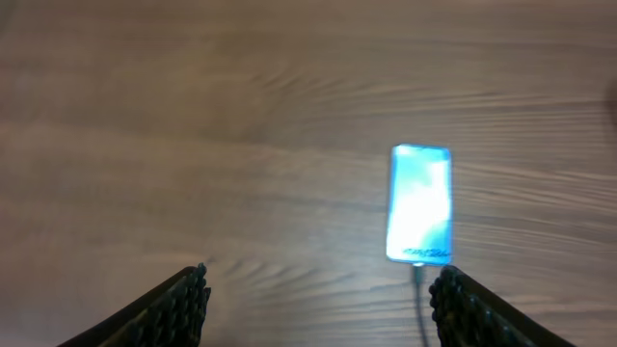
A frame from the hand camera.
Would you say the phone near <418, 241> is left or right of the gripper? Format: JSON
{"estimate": "right"}
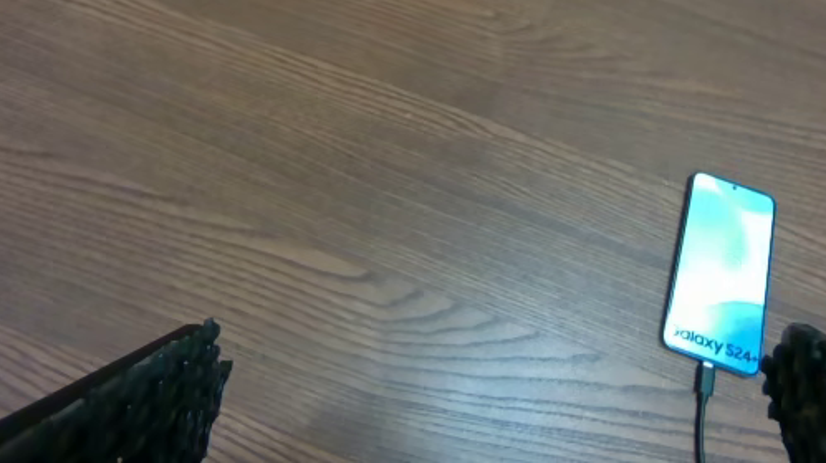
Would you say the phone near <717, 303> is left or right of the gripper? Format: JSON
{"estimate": "right"}
